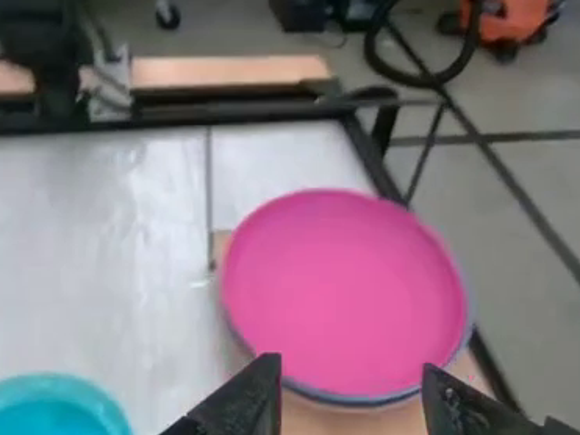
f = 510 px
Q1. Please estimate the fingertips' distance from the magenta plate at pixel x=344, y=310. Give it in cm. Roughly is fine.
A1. About 29 cm from the magenta plate at pixel x=344, y=310.

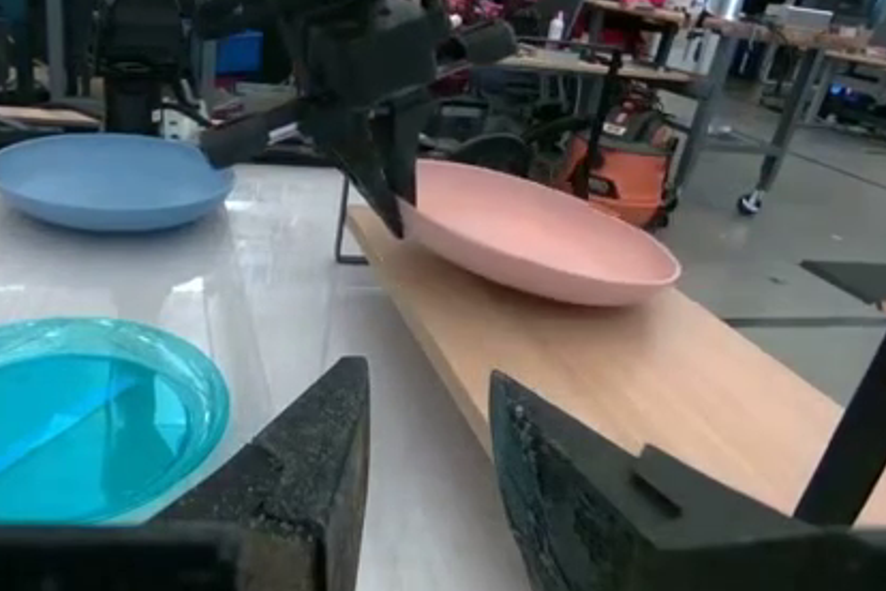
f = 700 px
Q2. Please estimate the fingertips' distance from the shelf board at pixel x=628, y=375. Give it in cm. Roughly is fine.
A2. About 27 cm from the shelf board at pixel x=628, y=375.

